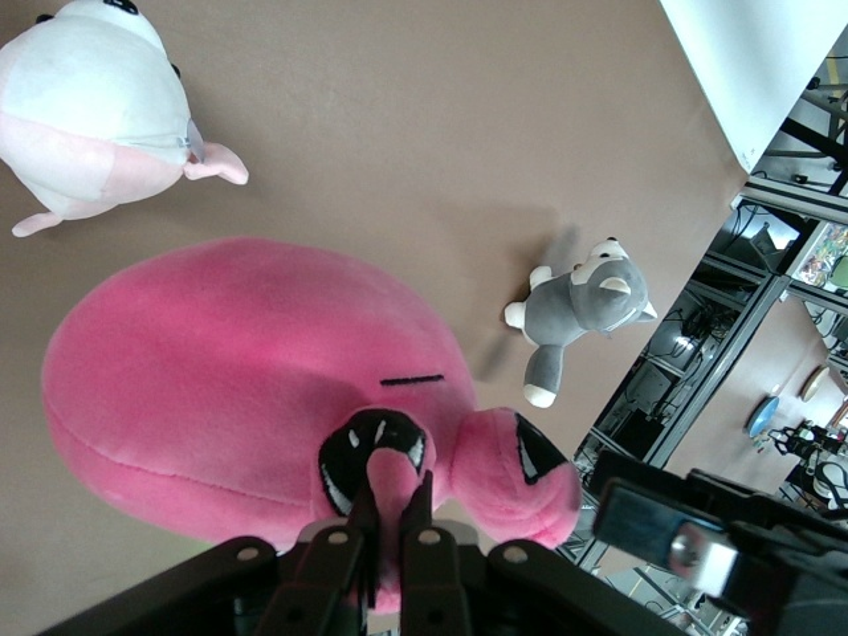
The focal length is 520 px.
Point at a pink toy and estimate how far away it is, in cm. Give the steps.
Pixel: (233, 380)
Opposite edges: (64, 320), (578, 512)
Apparent size = √((578 − 64)² + (512 − 320)²) = 549 px
Real size ≈ 19.2 cm
Depth = focal length × real size / apparent size = 520 × 19.2 / 549 = 18.2 cm
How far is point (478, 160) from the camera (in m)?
0.633
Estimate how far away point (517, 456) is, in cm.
18.0
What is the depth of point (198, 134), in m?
0.314
